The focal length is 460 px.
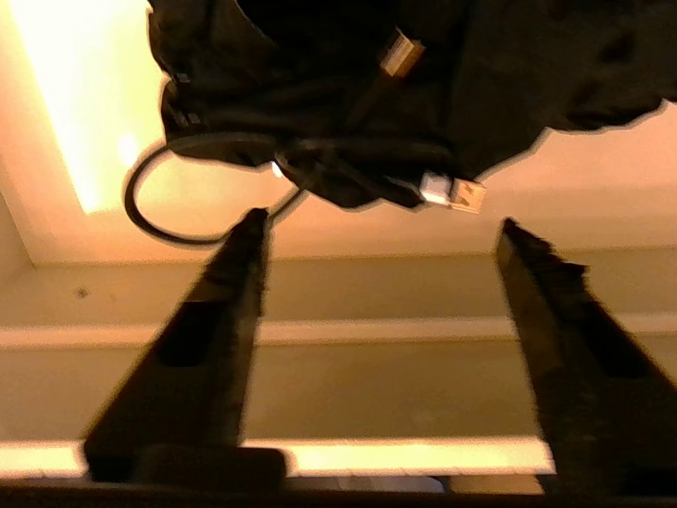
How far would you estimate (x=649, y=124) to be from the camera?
0.716ft

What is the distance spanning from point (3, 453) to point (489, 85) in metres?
0.23

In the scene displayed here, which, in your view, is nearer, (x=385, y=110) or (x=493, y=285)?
(x=385, y=110)

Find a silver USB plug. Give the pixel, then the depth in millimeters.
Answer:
[453,192], 190 millimeters

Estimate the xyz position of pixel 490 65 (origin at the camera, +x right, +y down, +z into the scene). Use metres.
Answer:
(0.049, -0.061, 0.146)

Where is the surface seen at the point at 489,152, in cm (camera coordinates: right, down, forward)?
(6.0, -4.0, 17.9)

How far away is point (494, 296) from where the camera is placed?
23.2cm

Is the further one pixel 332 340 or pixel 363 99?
pixel 332 340

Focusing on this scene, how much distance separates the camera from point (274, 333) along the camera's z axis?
0.724ft

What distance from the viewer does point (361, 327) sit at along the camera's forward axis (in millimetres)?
217

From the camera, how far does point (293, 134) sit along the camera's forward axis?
0.524 feet

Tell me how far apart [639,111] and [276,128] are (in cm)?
14.8

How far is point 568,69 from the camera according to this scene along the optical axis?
151mm

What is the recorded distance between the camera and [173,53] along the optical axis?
14.9 cm

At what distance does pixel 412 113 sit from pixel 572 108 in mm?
64

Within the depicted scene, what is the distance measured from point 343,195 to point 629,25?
0.12 meters

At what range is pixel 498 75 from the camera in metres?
0.15
